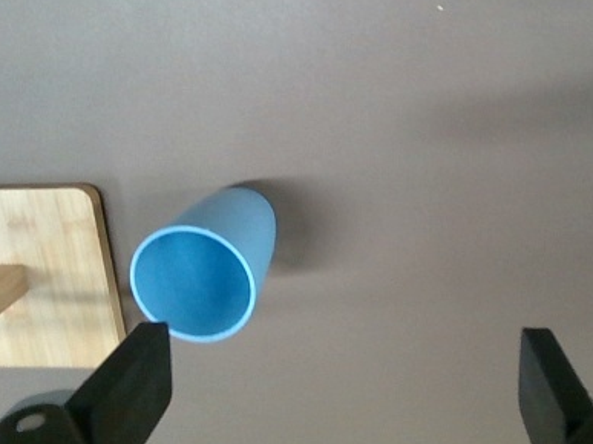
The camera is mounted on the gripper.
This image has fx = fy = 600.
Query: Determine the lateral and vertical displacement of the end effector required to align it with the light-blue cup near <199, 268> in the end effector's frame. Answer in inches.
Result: Move 4.8 in left and 2.2 in down.
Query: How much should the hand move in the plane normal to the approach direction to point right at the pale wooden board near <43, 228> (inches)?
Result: Move 10.1 in left and 1.4 in down.
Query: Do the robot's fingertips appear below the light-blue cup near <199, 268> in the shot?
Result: Yes.
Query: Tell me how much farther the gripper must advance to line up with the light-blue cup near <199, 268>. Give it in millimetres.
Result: 256 mm more.
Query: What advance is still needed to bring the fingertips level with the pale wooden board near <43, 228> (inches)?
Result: 11.7 in or so.
